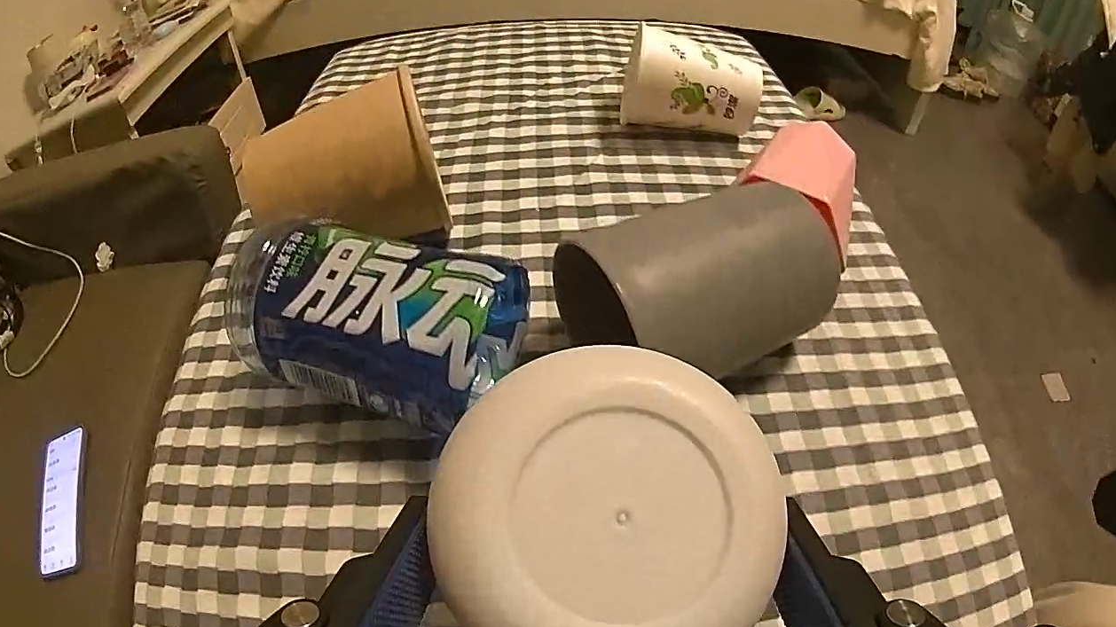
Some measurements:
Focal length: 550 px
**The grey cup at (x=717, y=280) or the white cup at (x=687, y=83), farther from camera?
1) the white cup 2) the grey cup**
1

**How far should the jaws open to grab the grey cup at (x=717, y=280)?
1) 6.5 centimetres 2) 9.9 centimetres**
1

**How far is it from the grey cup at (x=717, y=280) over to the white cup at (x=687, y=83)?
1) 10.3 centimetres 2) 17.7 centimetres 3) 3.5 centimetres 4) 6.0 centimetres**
2

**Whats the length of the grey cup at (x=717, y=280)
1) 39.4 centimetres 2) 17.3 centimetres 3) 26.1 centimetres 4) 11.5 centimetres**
4

